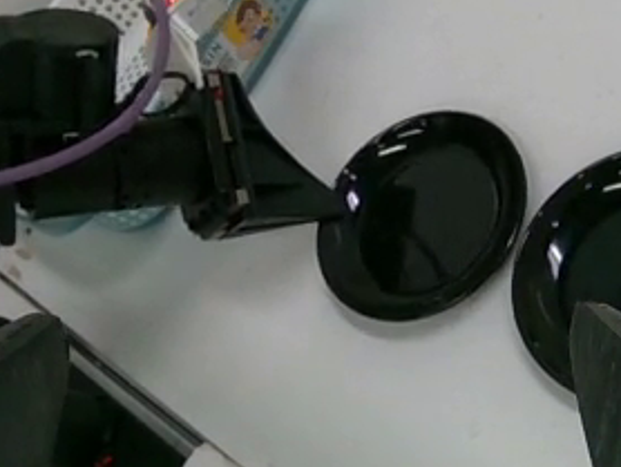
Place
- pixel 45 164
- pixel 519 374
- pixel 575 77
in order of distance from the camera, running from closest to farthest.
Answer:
pixel 45 164, pixel 519 374, pixel 575 77

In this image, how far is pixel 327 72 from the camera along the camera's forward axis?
696mm

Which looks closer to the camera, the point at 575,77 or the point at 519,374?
the point at 519,374

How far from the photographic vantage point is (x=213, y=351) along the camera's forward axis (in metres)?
0.640

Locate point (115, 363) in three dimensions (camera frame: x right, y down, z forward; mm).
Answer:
(-152, 101, 698)

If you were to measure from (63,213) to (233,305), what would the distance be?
170 mm

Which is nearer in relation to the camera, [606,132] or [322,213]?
[606,132]

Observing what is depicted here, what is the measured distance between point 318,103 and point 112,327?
0.797 ft

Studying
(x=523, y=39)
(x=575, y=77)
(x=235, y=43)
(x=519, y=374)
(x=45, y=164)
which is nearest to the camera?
(x=45, y=164)

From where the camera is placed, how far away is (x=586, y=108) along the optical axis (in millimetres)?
536

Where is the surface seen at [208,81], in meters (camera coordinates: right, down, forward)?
(-0.062, -0.093, 0.543)

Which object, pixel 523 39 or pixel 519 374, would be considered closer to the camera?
pixel 519 374

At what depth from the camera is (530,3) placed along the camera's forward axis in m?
0.599

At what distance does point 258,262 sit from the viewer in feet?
2.134

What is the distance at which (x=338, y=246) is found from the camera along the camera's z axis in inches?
23.19

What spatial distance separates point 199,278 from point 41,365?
1.788 feet

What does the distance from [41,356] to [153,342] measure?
55.3 centimetres

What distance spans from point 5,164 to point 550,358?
304mm

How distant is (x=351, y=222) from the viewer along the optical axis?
0.595 meters

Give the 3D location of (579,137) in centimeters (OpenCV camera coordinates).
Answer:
(16.4, -5.9, 53.0)

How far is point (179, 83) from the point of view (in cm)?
56.1

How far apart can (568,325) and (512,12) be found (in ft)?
0.793

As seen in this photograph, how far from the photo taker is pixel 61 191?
50.3 cm
